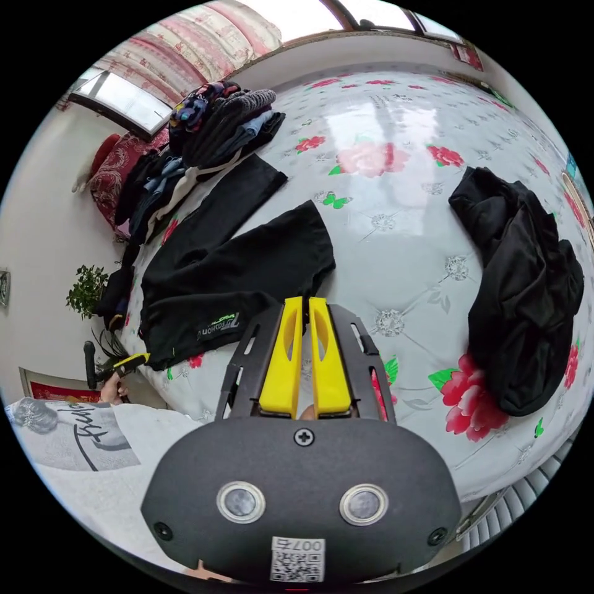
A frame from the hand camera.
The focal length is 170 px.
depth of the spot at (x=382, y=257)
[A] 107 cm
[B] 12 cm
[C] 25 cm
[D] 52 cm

[C] 25 cm

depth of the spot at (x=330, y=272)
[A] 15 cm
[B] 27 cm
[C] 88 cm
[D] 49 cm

[B] 27 cm

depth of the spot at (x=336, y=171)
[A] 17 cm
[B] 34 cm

[B] 34 cm

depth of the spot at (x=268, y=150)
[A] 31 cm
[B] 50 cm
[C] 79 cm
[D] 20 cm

[B] 50 cm

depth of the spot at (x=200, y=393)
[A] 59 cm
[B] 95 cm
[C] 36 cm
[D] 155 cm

[C] 36 cm

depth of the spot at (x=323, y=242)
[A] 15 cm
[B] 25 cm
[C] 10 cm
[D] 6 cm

[B] 25 cm

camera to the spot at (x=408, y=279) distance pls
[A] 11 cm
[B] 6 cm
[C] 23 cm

[C] 23 cm

